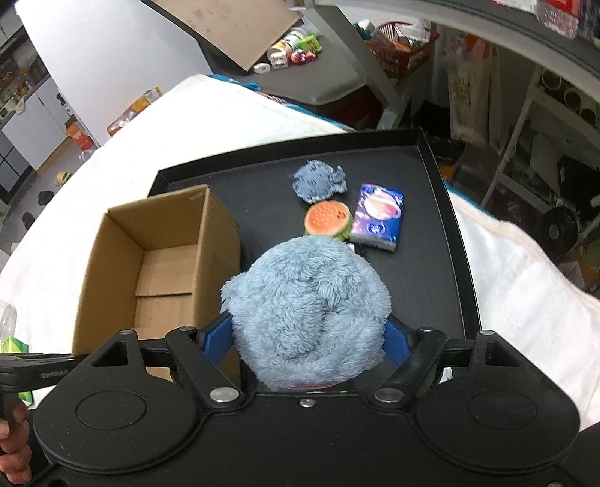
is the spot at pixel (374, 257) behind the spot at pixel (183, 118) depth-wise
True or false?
False

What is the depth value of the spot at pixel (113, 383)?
Somewhere near 50mm.

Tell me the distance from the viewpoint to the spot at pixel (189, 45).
Close to 1187mm.

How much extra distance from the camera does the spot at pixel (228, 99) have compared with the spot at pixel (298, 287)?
By about 393mm.

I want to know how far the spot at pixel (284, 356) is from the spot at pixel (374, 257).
Looks like 198mm.

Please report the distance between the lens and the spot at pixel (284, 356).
The camera is 110mm from the spot at pixel (284, 356).

